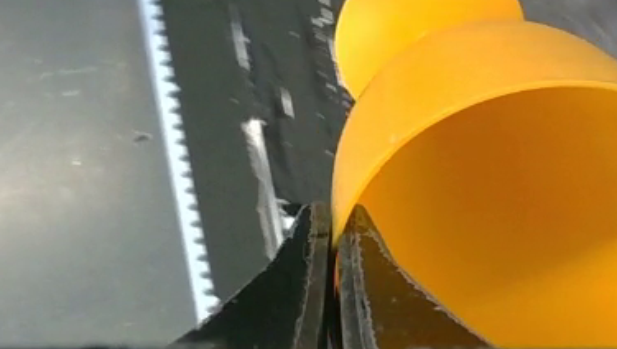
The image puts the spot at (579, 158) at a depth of 17.0cm.
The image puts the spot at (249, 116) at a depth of 45.0cm.
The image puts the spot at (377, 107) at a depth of 13.9cm.
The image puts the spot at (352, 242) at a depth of 11.6cm.
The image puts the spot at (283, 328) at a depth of 8.4cm.
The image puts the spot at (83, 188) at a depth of 49.1cm.
